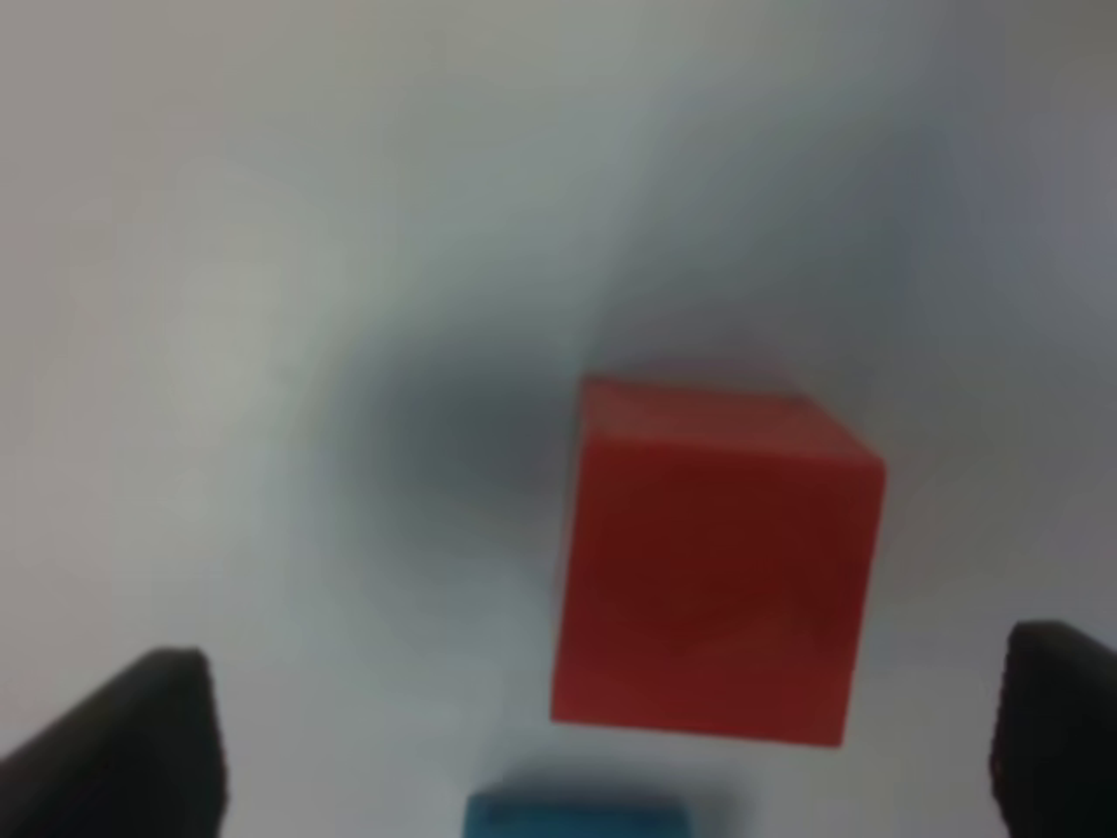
### check: width of the red block seen at column 716, row 559 < 2 cm? (Y/N)
N

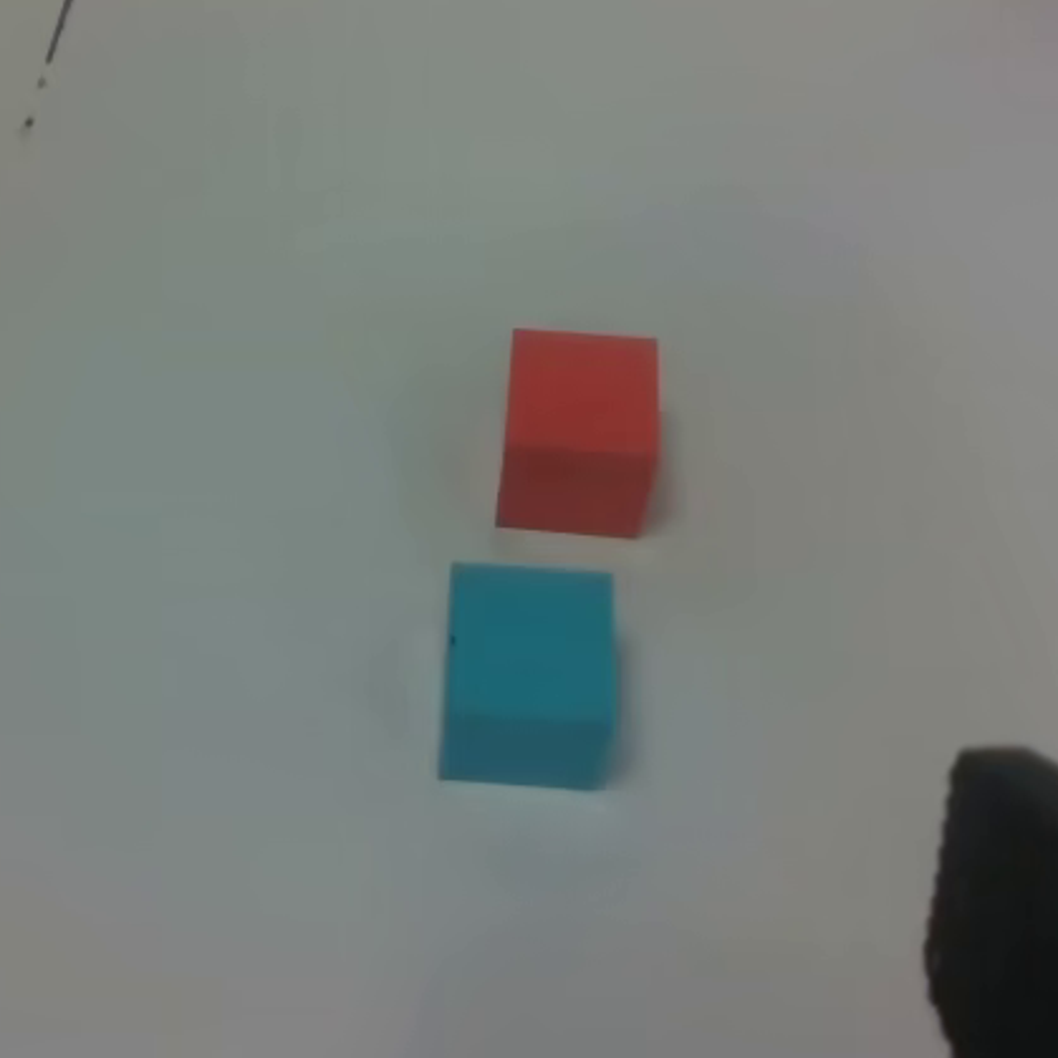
### check: width of the red cube seen at column 579, row 427 < 9 cm? (Y/N)
Y

